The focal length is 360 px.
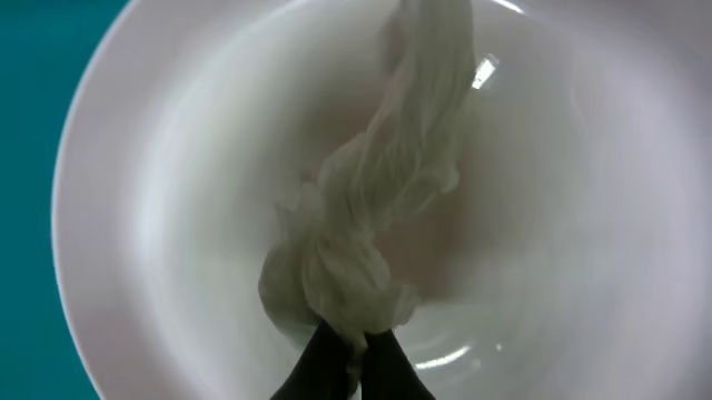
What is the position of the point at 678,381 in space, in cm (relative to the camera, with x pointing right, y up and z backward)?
(7.8, -4.4, -8.7)

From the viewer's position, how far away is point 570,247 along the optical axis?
3.36 inches

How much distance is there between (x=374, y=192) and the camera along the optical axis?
0.288 feet

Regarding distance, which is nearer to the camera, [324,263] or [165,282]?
[324,263]

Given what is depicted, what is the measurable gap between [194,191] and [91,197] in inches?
1.14

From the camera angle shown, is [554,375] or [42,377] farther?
[42,377]

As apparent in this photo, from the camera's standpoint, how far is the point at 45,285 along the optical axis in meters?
0.129

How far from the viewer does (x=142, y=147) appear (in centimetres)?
9.4

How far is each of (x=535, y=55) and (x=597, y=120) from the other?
0.066ft

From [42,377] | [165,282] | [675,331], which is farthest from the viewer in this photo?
[42,377]

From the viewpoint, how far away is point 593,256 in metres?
0.084

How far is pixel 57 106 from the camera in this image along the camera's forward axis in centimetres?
11.3

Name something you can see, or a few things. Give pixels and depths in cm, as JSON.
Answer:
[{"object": "white plate", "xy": [146, 167], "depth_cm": 9.6}]

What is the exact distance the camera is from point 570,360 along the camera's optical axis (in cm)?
9.1

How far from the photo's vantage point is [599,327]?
0.087 m

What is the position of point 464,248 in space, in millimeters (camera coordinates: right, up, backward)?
(29, -13, -94)

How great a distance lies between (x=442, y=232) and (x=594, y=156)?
1.53 inches

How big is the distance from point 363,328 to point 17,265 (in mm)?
133
